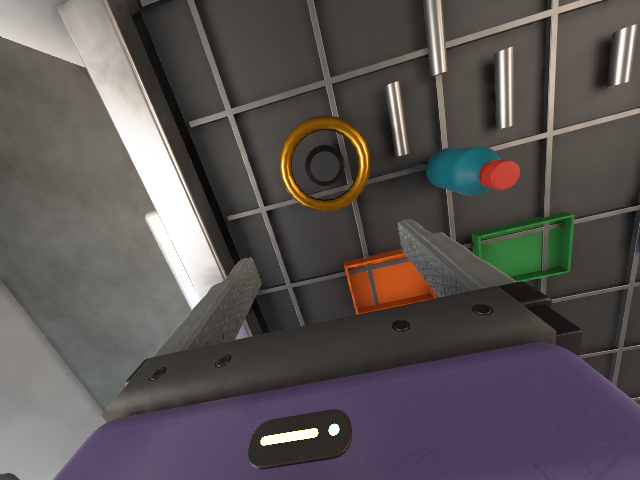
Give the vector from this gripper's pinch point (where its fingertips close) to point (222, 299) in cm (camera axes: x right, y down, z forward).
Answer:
(-5.8, 2.1, -5.3)

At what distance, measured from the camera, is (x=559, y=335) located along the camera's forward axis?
0.06m

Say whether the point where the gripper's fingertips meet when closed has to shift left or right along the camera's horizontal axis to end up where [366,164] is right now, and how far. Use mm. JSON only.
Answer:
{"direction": "right", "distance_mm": 52}

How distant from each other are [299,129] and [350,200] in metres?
0.10

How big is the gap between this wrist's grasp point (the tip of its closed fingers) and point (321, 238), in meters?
0.22

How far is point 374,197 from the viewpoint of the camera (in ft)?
1.25

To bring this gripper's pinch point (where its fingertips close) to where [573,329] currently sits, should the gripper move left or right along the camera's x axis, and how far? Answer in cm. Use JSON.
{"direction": "right", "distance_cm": 6.0}

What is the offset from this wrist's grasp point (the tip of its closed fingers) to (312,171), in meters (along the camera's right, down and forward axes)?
(-0.014, -0.096, 0.119)

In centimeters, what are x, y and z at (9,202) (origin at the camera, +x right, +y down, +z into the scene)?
(-151.9, -18.3, 120.1)

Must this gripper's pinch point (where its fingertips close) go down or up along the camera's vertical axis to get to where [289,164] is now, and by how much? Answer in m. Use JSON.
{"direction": "up", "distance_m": 0.104}

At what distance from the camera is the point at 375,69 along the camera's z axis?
12.48 inches

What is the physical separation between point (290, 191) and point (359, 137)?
106 millimetres

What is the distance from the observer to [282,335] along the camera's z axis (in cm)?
7.3

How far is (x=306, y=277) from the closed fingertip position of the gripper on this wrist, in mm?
252

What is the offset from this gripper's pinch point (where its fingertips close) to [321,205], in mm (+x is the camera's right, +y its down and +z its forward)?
(-3, -55, 133)

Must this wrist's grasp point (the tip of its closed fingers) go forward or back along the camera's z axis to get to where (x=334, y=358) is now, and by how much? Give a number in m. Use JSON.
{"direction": "back", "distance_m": 0.125}

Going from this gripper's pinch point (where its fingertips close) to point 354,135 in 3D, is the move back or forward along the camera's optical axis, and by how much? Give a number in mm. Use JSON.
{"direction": "forward", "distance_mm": 104}

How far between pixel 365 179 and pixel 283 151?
106 mm

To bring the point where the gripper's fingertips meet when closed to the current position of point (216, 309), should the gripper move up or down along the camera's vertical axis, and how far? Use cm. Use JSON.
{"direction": "down", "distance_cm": 2.5}

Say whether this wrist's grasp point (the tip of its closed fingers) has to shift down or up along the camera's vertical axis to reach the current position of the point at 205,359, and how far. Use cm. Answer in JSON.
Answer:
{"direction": "down", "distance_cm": 2.4}
